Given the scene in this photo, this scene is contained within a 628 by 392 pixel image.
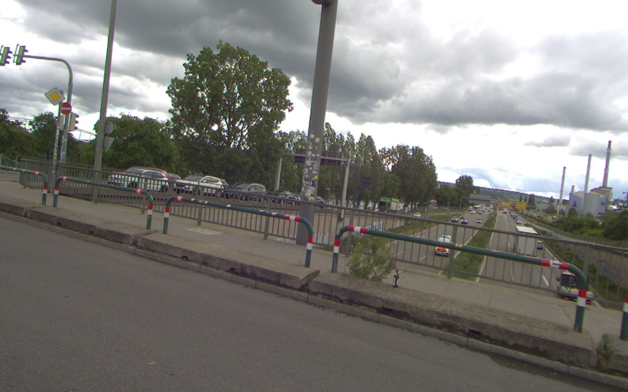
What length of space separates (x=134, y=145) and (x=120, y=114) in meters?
4.51

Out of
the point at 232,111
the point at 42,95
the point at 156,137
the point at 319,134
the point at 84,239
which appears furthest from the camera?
the point at 232,111

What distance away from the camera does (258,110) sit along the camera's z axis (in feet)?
167

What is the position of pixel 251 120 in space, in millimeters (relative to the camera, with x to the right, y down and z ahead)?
(-8162, -9563, 52666)

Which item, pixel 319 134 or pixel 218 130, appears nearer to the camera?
pixel 319 134

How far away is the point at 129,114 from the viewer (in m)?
40.8

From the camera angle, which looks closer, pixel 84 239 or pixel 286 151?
pixel 84 239

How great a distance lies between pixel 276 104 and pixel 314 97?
150 ft

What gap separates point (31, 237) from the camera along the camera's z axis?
24.1 ft

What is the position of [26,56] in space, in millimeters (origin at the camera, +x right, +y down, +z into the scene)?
(-14680, -6875, 20777)

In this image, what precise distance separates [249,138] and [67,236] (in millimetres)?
43606

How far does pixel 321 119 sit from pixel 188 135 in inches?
1877

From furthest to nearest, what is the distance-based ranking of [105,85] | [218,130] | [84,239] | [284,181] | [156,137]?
[284,181] → [218,130] → [156,137] → [105,85] → [84,239]

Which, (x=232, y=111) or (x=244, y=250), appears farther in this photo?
(x=232, y=111)

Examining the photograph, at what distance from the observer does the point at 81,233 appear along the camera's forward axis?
7.76 meters

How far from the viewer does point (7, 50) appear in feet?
72.1

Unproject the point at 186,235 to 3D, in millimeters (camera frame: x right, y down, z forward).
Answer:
(-2799, 824, 8885)

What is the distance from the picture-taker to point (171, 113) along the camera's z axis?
51.8 m

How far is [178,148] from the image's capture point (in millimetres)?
52131

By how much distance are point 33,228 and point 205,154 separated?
4935cm

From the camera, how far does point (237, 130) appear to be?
170 feet

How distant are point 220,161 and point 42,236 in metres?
43.2

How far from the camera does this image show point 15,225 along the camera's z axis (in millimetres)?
8337
